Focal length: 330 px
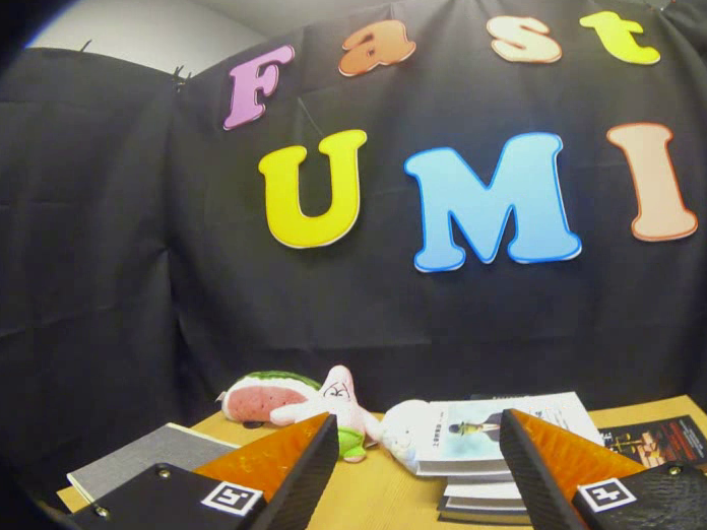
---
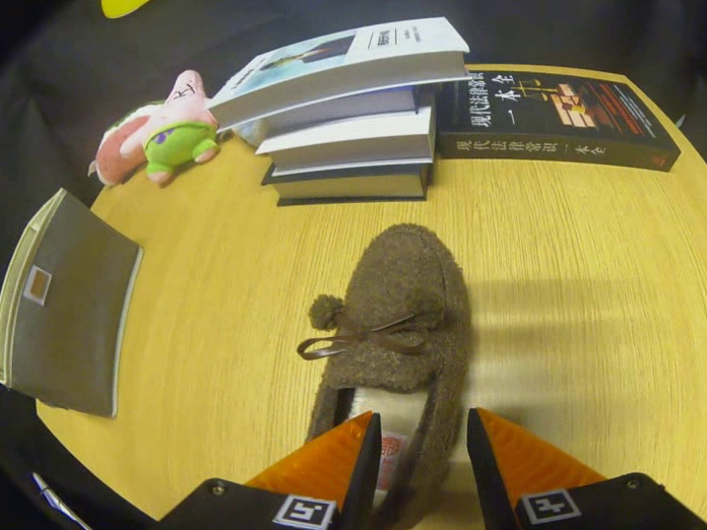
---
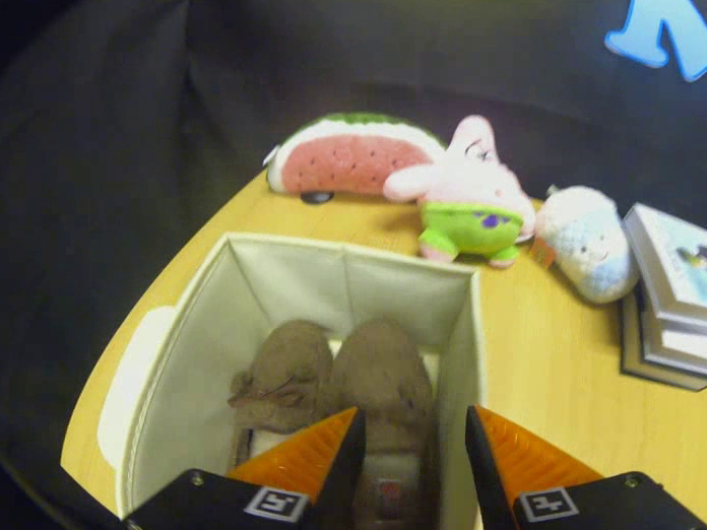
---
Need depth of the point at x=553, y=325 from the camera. approximately 0.361m
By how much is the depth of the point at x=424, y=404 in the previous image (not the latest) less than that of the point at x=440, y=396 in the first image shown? 0.556m
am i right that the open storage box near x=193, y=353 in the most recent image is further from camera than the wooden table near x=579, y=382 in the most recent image no
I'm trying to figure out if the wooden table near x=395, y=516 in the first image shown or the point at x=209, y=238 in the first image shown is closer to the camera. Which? the wooden table near x=395, y=516 in the first image shown
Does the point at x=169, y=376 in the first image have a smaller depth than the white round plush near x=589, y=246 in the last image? no
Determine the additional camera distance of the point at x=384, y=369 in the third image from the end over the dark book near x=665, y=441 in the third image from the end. approximately 0.498m
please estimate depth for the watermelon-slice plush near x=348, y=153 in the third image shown approximately 0.466m
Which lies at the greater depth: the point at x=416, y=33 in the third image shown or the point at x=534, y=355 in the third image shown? the point at x=416, y=33 in the third image shown
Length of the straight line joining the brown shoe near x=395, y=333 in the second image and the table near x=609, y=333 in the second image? approximately 0.159m
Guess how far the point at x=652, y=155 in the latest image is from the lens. approximately 0.389m
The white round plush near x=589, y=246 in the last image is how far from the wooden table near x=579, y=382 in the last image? approximately 0.200m
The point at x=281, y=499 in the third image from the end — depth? approximately 0.074m
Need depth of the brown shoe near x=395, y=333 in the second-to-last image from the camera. approximately 0.176m
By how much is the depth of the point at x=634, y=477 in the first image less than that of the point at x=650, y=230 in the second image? 0.160m
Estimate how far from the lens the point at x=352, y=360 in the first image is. approximately 0.806m
